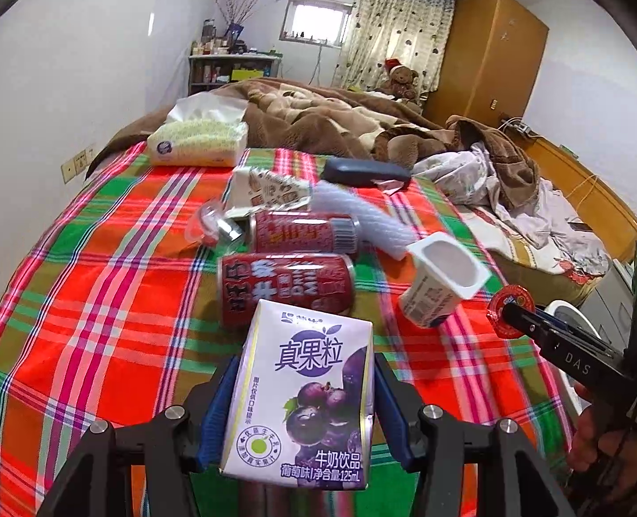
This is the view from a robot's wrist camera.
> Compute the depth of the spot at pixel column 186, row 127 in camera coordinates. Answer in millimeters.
It's roughly 318 mm from the lens.
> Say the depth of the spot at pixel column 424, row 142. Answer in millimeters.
That's 628 mm.
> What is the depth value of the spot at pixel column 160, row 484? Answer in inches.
Roughly 1.5 in from the viewpoint.
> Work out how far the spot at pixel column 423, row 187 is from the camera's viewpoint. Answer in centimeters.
Its depth is about 44.9 cm.
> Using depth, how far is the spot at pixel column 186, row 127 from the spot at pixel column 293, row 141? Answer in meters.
~0.247 m
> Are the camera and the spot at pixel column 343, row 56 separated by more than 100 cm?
Yes
